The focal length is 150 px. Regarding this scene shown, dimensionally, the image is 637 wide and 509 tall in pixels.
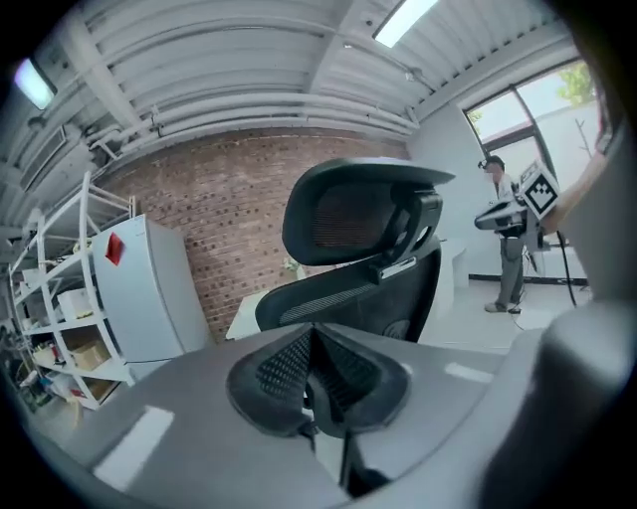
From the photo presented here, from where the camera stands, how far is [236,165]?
1285 millimetres

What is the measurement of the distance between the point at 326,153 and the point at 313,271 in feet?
4.643

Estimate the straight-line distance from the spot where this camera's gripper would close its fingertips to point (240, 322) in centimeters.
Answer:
100.8

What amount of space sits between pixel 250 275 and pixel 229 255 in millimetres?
265

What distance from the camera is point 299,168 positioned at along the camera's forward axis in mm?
1507

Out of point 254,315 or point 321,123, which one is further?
point 321,123

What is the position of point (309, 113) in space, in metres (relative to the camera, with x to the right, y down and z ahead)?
(-0.083, -1.549, 1.330)

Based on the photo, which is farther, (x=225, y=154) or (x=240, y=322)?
(x=225, y=154)

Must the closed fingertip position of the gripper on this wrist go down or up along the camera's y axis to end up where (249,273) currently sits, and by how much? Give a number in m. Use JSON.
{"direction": "down", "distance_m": 0.152}

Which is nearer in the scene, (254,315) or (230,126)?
(254,315)

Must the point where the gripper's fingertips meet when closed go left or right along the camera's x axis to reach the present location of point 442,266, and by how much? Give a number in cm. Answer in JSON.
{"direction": "right", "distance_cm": 130.3}

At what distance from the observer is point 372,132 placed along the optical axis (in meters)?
1.861

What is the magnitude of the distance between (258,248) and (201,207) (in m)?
0.674

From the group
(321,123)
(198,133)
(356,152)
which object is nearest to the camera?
(198,133)

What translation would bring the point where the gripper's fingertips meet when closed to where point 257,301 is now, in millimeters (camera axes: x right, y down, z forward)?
(-495, 360, 1048)

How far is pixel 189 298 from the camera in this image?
946 mm

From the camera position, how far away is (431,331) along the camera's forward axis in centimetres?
124.0

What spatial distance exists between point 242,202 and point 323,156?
3.551 feet

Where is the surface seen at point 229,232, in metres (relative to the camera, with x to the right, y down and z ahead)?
(-0.798, -0.180, 1.263)

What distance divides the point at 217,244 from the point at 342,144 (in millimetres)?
1900

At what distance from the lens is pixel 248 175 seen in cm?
132.7

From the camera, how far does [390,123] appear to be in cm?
168.4

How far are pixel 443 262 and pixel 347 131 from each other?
6.802 ft

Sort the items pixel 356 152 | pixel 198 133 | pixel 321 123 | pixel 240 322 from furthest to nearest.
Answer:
pixel 356 152 → pixel 321 123 → pixel 198 133 → pixel 240 322

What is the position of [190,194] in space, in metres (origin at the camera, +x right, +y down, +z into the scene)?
(-1.195, -0.547, 1.131)

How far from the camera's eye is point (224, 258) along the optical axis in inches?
48.89

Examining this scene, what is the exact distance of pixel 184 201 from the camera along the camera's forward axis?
3.643ft
